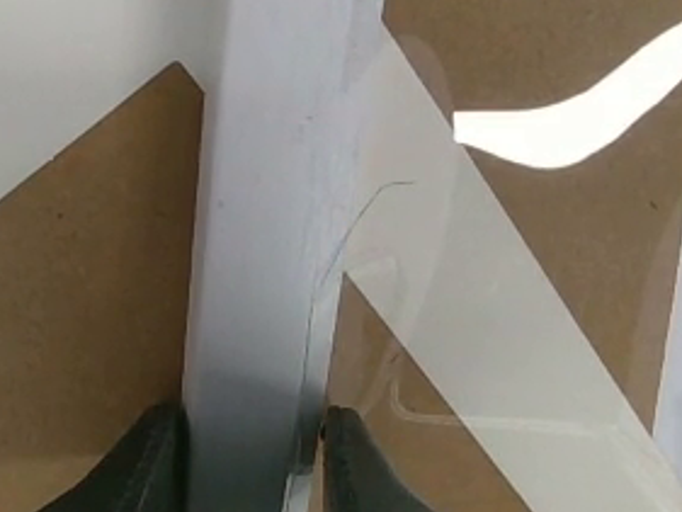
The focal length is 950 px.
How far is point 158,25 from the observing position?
0.125 metres

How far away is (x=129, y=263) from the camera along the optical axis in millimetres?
137

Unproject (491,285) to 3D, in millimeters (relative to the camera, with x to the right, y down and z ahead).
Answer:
(24, 5, 152)

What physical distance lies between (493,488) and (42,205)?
9.2cm

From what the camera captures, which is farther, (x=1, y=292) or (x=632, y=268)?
(x=632, y=268)

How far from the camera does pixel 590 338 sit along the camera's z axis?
0.525 feet

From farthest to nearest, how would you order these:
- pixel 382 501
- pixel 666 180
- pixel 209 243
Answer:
pixel 666 180 → pixel 209 243 → pixel 382 501

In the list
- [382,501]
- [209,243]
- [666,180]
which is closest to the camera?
[382,501]

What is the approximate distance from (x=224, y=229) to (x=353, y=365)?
36mm

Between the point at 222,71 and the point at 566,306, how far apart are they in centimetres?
7.0

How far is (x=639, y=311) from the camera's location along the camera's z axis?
161mm

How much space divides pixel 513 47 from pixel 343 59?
0.025 m

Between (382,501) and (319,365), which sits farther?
(319,365)

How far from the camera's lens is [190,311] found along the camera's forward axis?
138mm

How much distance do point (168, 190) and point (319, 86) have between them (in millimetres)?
26

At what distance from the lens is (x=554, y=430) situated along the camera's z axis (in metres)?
0.166

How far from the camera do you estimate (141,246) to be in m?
0.136

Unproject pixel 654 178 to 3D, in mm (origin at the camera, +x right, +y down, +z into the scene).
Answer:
(49, -12, 151)

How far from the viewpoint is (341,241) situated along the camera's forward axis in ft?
0.452

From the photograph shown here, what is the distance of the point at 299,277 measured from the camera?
0.135m

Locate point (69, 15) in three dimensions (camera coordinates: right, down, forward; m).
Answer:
(-0.035, -0.031, 0.122)
